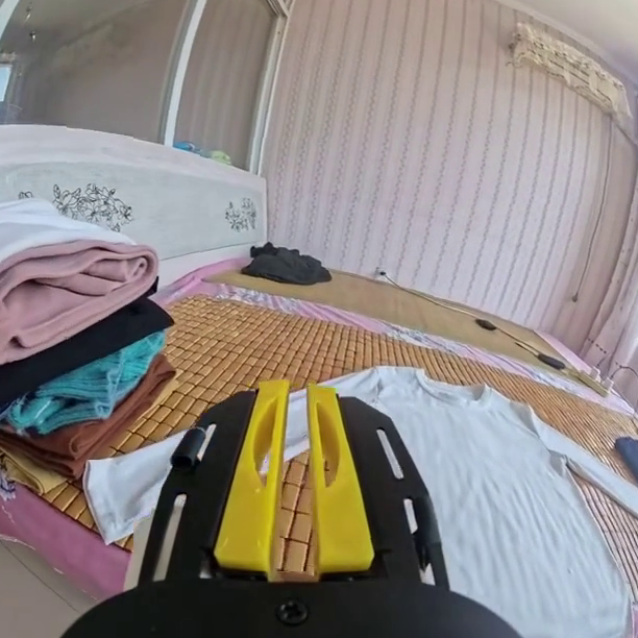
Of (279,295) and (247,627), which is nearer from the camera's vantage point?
(247,627)

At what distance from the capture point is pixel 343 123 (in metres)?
1.988

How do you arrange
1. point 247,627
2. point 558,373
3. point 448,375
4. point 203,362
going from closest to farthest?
point 247,627, point 203,362, point 448,375, point 558,373

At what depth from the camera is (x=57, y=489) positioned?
27.2 cm

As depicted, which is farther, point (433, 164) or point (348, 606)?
point (433, 164)

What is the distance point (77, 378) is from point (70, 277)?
0.132 m

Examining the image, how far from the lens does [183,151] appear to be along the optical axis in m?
1.140

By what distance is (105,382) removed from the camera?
313 millimetres

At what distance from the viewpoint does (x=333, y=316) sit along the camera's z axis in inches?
47.41

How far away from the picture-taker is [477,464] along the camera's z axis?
0.501m

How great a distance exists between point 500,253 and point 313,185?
1502mm

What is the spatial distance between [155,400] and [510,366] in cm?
130.6

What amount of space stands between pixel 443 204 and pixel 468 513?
2.142 m

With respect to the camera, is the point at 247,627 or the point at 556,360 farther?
the point at 556,360

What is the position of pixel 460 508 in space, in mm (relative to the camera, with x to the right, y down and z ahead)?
(242, 300, 387)

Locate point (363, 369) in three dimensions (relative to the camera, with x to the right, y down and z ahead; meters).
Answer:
(0.124, 0.138, 0.803)

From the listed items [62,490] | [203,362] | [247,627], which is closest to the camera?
[247,627]

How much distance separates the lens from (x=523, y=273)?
202.1 cm

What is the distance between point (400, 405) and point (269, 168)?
6.977ft

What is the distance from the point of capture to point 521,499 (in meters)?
0.417

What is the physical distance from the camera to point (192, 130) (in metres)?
1.940

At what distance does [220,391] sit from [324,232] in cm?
188.2

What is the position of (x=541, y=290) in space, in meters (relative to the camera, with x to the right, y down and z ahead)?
(1.784, -0.315, 2.013)
